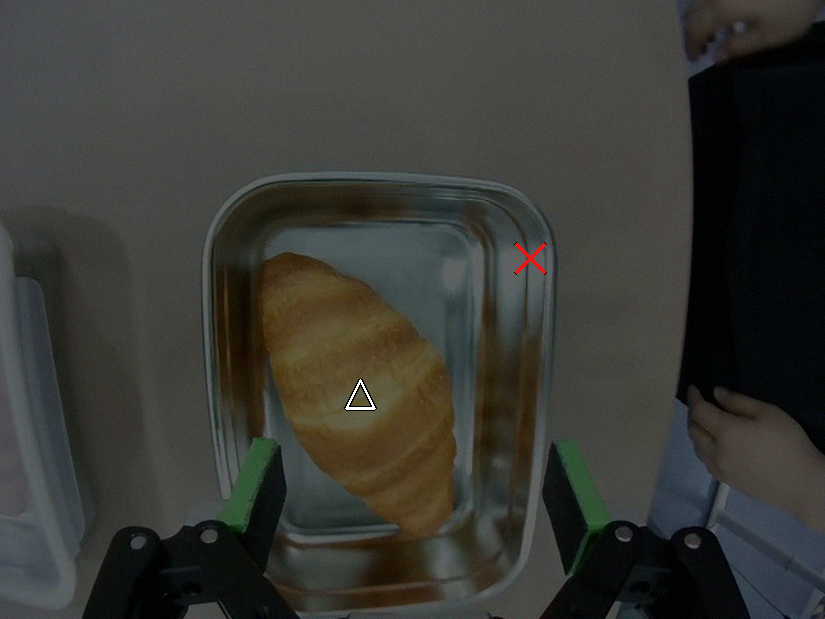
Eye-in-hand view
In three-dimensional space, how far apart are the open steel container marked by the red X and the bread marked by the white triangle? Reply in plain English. Between the open steel container marked by the red X and the bread marked by the white triangle, the distance is 0.084 metres.
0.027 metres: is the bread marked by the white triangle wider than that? yes
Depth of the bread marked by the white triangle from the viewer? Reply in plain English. From where the picture was taken, the bread marked by the white triangle is about 0.169 metres away.
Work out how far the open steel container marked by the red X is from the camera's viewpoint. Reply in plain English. From the viewpoint of this photo, the open steel container marked by the red X is 0.178 metres away.
